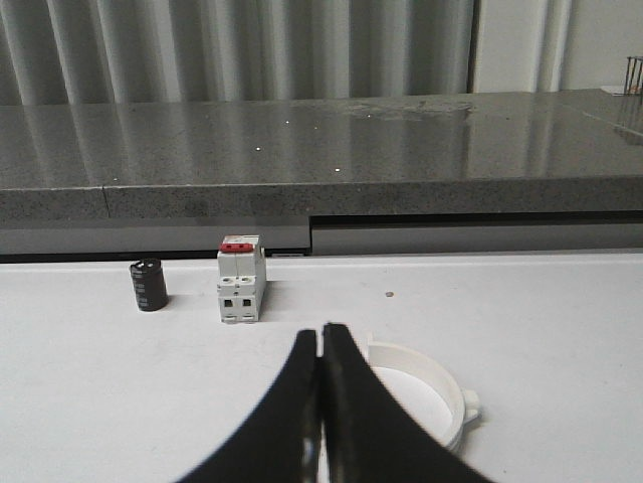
Question: how much further back is the spot at pixel (639, 235) compared to the spot at pixel (560, 347)
I need it in meters.
Answer: approx. 0.157 metres

Question: how much further back is the spot at pixel (318, 99) compared to the spot at pixel (295, 225)
I need it in meters.
Answer: approx. 0.506 metres

Question: how much further back is the spot at pixel (177, 203) compared to the spot at pixel (269, 344)
I need it in meters.
Answer: approx. 0.113 metres

Question: depth from camera for the spot at pixel (391, 424)
I need it in meters.
Answer: approx. 0.074 metres

Question: Quick check: how far is the spot at pixel (269, 344) from the spot at pixel (639, 235)? I need it in meters.
Answer: approx. 0.453 metres

Question: Distance between the spot at pixel (177, 203) and the spot at pixel (295, 225) please
I need it in meters.
Answer: approx. 0.139 metres

Question: Work out how far the spot at pixel (560, 347) is from the spot at pixel (318, 99). I need it in meters.
Answer: approx. 0.803 metres

